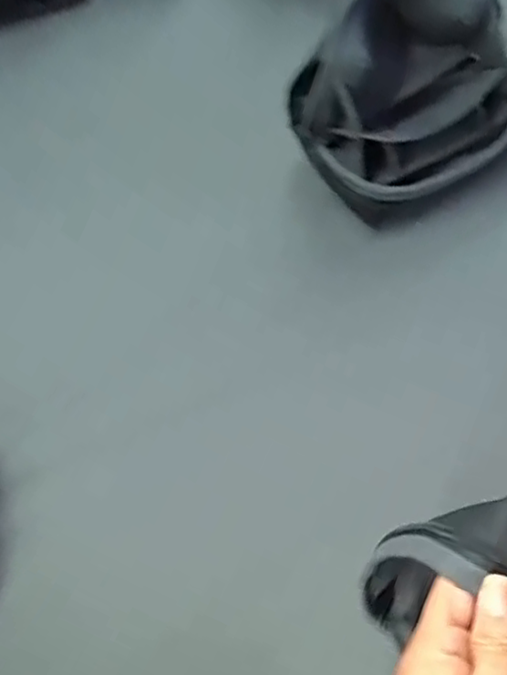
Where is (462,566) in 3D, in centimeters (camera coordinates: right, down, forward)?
(8.4, 9.2, 25.6)

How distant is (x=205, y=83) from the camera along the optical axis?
0.768 metres

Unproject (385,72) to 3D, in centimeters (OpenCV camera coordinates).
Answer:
(10.8, -20.6, 55.5)

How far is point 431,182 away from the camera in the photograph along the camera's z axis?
51.9cm

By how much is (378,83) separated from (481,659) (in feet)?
1.472

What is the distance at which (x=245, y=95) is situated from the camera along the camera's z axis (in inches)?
29.76

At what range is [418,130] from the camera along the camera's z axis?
20.70 inches

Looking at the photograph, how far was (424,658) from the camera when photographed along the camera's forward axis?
233 millimetres

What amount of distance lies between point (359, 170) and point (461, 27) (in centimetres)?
12.7

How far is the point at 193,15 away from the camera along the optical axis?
0.762m

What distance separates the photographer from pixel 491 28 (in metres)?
0.521

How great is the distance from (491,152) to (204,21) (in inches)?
14.65

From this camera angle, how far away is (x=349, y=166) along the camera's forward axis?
1.815 ft

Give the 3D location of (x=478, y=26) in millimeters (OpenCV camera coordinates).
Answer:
(171, -230, 521)

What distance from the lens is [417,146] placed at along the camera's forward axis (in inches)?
20.78
